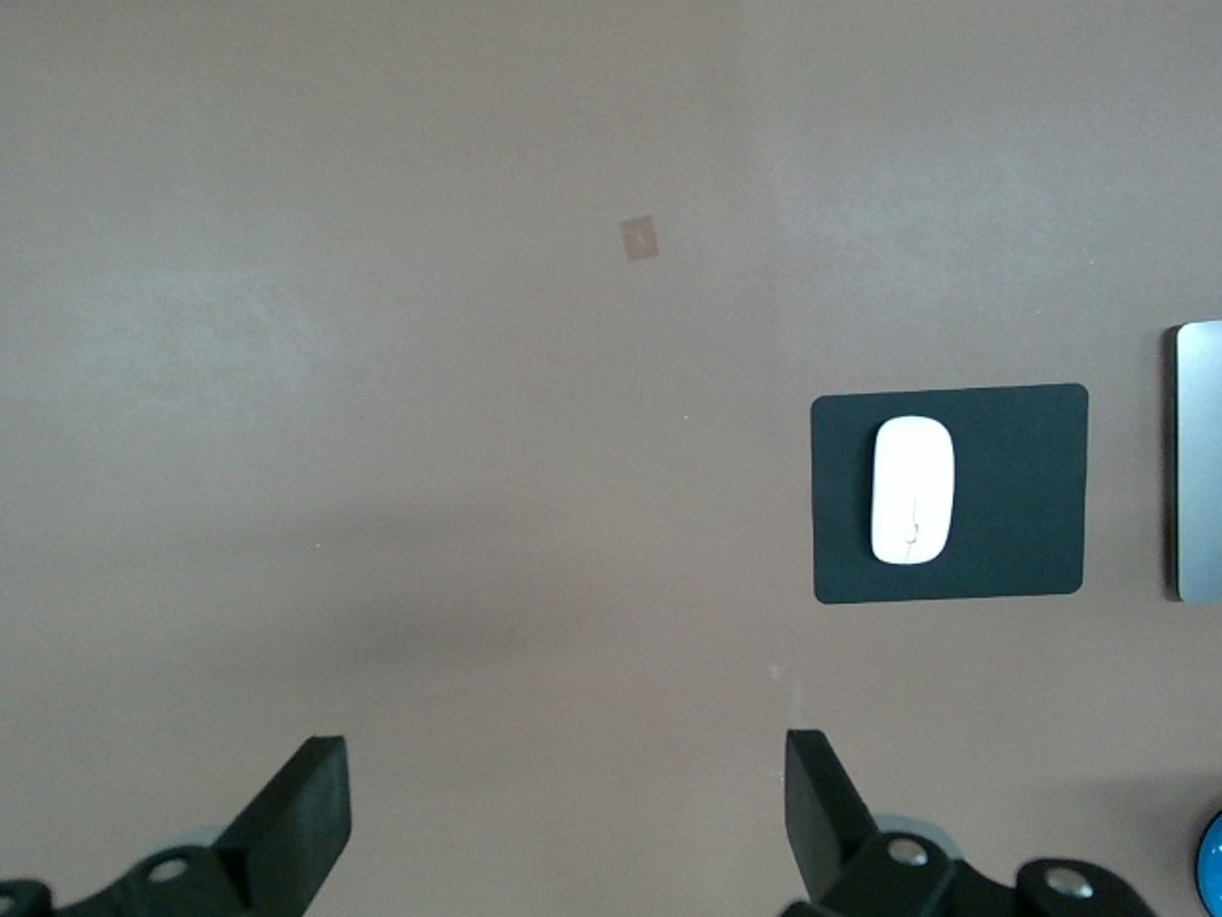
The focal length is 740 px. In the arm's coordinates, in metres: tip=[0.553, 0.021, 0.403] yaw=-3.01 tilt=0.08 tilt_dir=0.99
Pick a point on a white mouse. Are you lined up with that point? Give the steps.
White mouse: at (913, 449)
Going straight down, the gripper lands at: (630, 469)
Error right in the picture: about 0.209 m
Error up in the picture: about 0.014 m
Picture right, in the arm's axes = (cos(yaw), sin(yaw)) = (cos(-3.01), sin(-3.01)) = (-0.991, -0.131)
Picture up, in the arm's axes = (-sin(yaw), cos(yaw)) = (0.131, -0.991)
Move = error right * picture right + error up * picture up = 0.209 * (-0.991, -0.131) + 0.014 * (0.131, -0.991) = (-0.205, -0.041) m
Target = tip + move = (0.553, 0.021) + (-0.205, -0.041) = (0.348, -0.020) m
Length of the move = sqrt((-0.205)^2 + (-0.041)^2) = 0.209 m
Lined up (within 0.02 m)? 0.209 >= 0.02, so no
